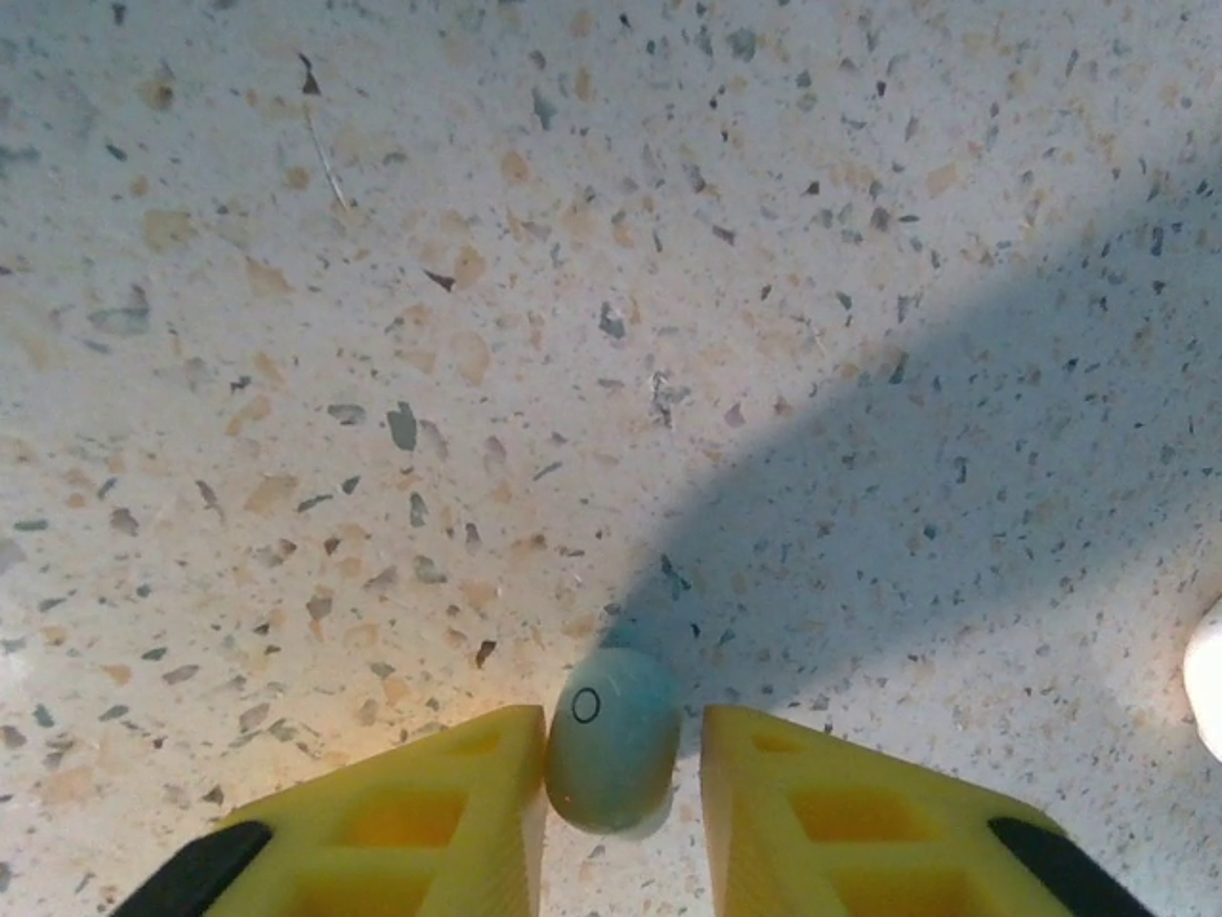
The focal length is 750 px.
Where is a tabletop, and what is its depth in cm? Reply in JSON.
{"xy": [575, 287], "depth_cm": 8.4}
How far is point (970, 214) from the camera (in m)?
0.104
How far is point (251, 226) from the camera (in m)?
0.070
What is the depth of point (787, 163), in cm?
9.1
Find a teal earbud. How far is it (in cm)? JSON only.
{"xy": [611, 742], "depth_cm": 8.7}
